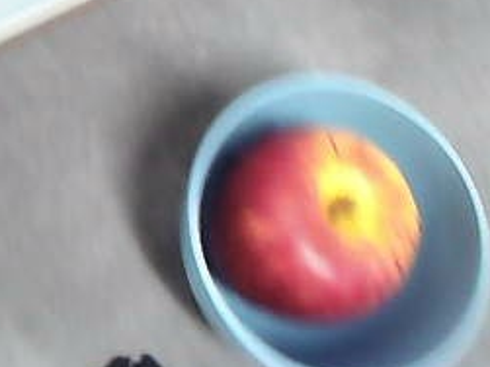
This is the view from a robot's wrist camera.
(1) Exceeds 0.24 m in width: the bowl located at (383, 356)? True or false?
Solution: false
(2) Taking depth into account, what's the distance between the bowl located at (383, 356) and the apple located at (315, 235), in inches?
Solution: They're about 2 in apart.
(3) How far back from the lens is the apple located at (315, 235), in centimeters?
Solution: The apple located at (315, 235) sits about 31 cm away.
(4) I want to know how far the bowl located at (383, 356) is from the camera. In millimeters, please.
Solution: About 329 mm from the camera.
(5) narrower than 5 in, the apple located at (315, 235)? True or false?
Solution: true
